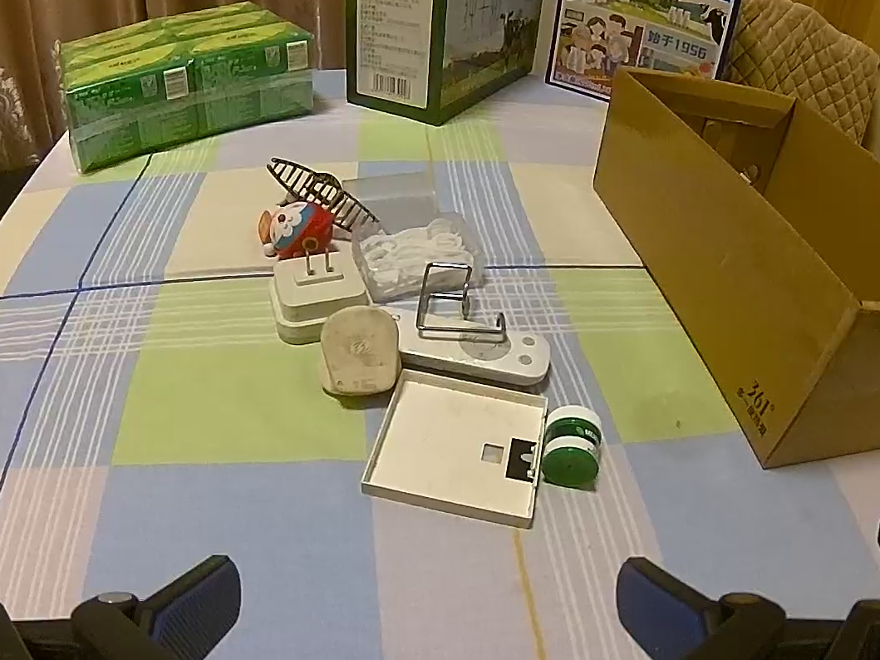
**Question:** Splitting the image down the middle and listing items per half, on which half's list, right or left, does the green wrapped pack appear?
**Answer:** left

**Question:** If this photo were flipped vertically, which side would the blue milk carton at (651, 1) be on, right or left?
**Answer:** right

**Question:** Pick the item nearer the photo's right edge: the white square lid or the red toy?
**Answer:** the white square lid

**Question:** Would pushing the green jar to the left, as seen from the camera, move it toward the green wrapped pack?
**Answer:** yes

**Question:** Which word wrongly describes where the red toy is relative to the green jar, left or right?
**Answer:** right

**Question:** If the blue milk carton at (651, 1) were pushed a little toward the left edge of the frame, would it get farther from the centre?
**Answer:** no

